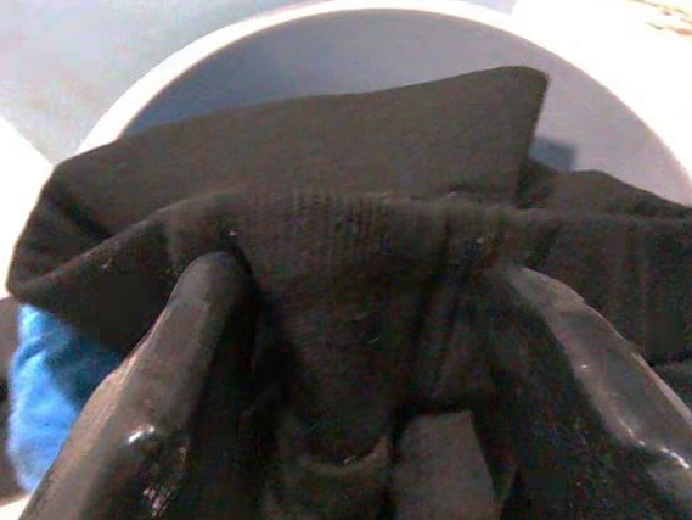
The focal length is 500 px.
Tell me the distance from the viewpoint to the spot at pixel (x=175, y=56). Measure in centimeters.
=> Approx. 25.4 cm.
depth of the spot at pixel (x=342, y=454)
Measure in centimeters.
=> Approx. 10.5 cm.
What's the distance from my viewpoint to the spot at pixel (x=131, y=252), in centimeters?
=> Approx. 10.6 cm.
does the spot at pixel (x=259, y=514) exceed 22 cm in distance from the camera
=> No.
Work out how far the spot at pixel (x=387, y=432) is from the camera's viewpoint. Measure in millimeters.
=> Approx. 111 mm.
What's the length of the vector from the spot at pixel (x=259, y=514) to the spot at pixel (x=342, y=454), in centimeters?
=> Approx. 2.0 cm.
